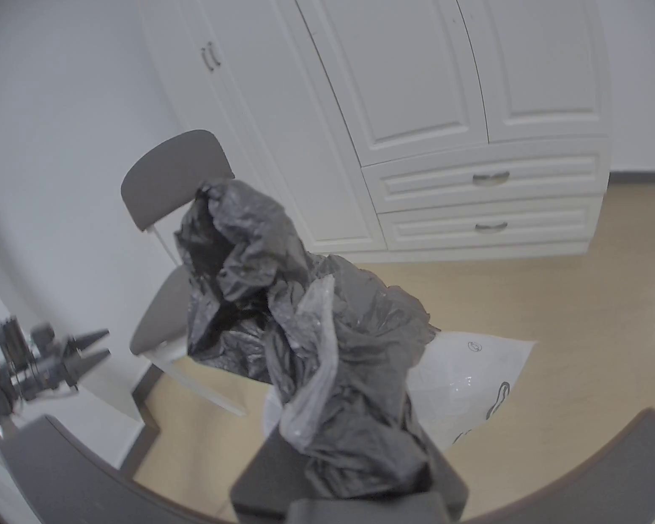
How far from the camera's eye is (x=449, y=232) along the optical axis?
0.707m

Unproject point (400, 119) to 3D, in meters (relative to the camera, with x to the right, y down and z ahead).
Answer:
(0.204, -0.399, 0.523)

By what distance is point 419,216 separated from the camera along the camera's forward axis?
71.5 cm

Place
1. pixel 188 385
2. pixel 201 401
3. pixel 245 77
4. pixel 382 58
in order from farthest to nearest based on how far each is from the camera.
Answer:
pixel 201 401 → pixel 245 77 → pixel 188 385 → pixel 382 58

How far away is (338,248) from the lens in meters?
1.012

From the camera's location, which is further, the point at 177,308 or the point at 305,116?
the point at 305,116

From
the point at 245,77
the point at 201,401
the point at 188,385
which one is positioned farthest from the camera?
the point at 201,401

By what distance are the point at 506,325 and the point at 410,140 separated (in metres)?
0.615

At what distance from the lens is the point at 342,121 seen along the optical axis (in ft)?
1.951

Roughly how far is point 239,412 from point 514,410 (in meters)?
0.795

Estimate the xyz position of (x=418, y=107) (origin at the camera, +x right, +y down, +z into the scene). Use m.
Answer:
(0.245, -0.415, 0.480)

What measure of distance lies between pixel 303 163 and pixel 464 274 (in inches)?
28.63

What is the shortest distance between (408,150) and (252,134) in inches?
23.33

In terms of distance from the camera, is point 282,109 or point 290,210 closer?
point 282,109

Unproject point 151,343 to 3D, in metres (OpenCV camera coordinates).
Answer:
(-0.389, 0.185, 0.396)

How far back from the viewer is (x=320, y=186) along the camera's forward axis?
802 millimetres

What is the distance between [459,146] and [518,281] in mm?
492

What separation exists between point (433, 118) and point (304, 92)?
40.0cm

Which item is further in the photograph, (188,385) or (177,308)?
(188,385)

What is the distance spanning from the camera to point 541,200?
1.540 ft

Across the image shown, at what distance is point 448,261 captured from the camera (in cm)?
80.3

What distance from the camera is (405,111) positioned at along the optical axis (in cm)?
50.2

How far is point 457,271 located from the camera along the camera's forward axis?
747 mm
